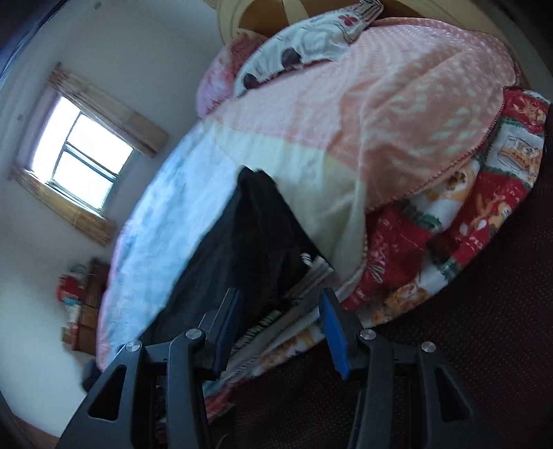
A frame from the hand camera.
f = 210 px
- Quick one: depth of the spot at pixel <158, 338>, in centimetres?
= 29.0
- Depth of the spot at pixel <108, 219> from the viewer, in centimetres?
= 201.6
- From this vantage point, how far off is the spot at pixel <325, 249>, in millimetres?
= 136
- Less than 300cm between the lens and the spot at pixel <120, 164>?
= Yes.
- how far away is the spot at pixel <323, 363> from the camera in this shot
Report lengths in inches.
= 5.2
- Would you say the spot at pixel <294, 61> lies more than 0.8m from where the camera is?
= No.
